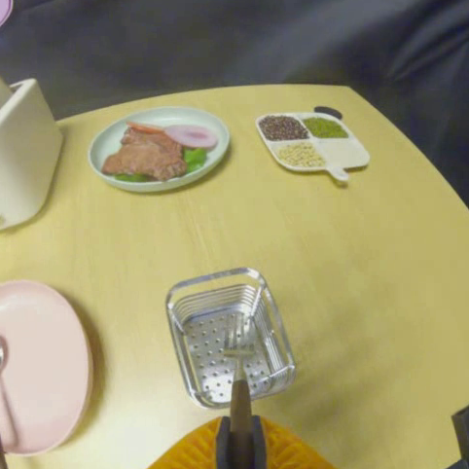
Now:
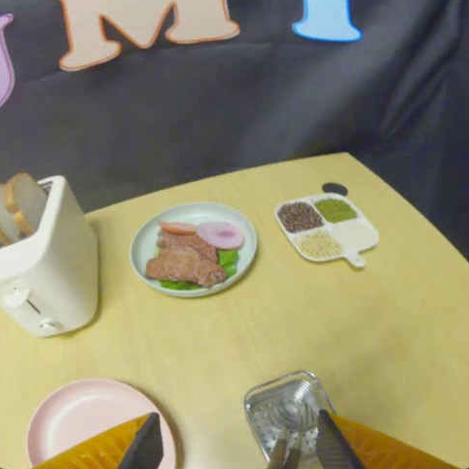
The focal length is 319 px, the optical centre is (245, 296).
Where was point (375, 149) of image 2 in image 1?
[379, 89]
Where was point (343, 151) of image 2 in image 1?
[345, 85]
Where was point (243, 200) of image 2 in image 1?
[224, 109]
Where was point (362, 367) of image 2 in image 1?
[329, 289]
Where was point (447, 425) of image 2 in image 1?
[423, 376]
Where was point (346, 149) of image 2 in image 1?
[348, 84]
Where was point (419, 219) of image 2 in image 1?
[417, 155]
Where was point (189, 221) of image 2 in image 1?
[160, 123]
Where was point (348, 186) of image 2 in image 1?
[344, 112]
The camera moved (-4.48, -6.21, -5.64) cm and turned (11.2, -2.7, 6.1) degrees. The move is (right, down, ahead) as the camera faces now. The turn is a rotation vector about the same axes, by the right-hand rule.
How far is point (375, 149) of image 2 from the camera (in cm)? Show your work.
Same point in image 1: (379, 89)
Lens distortion: too large to triangulate
Estimated depth: about 78.4 cm
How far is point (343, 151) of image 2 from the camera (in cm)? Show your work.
Same point in image 1: (345, 85)
Lens distortion: too large to triangulate
Estimated depth: about 77.0 cm
